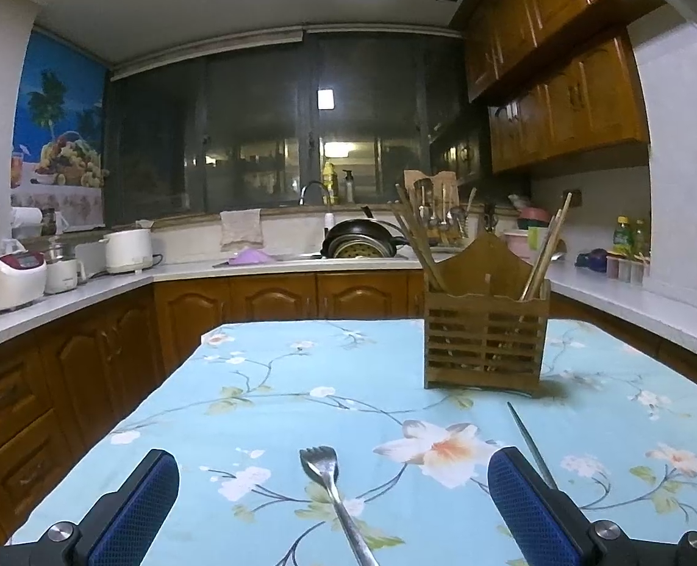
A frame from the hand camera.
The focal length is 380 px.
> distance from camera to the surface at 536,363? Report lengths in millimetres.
407 millimetres
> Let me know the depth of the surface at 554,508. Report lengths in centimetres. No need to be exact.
7 centimetres
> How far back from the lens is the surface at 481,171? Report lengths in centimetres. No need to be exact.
225 centimetres
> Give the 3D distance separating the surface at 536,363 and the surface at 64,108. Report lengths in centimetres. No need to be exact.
227 centimetres
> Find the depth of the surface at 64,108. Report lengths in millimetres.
1466 millimetres
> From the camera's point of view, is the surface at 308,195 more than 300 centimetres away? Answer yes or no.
no
